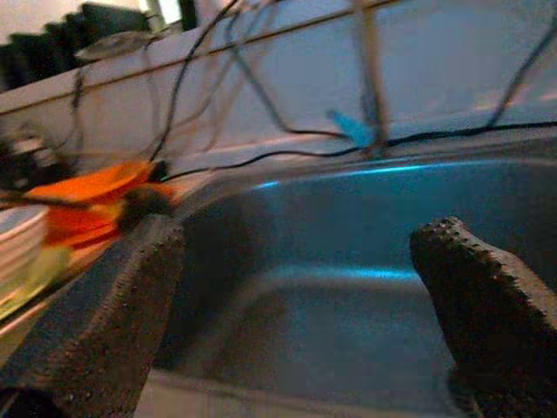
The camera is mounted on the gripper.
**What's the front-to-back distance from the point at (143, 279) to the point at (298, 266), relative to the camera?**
471 mm

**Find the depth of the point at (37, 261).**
345 mm

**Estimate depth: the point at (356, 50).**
481 mm

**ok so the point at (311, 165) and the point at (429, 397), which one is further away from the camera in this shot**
the point at (311, 165)

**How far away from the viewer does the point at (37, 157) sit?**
730 mm

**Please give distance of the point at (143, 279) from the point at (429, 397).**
378 mm

